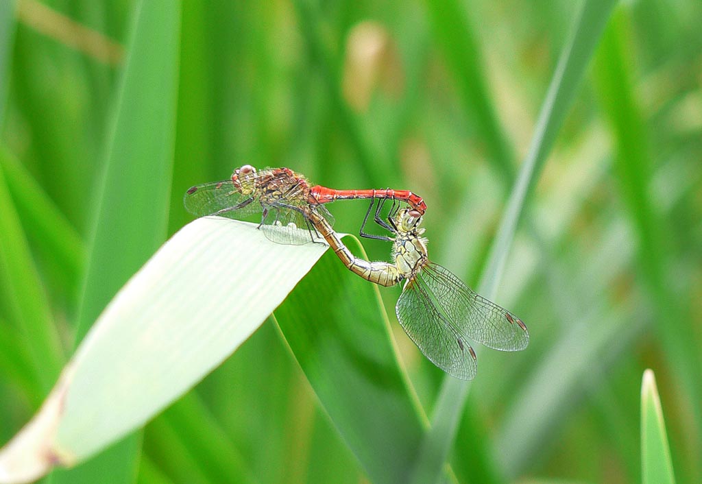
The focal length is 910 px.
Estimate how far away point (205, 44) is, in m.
0.192
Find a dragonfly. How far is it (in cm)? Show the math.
Location: (282, 202)
Edge pixels: (183, 198), (426, 206)
Size in pixels = √((426 − 183)² + (206 − 198)²) = 243 px
True size ≈ 4.6 cm
Depth = focal length × true size ÷ size in pixels = 910 × 4.6 ÷ 243 = 17.2 cm
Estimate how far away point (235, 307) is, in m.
0.116
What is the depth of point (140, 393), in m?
0.104
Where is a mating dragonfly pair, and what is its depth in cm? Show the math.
Location: (426, 280)
Edge pixels: (234, 173), (524, 347)
Size in pixels = √((524 − 234)² + (347 − 173)²) = 338 px
True size ≈ 6.7 cm
Depth = focal length × true size ÷ size in pixels = 910 × 6.7 ÷ 338 = 18.0 cm
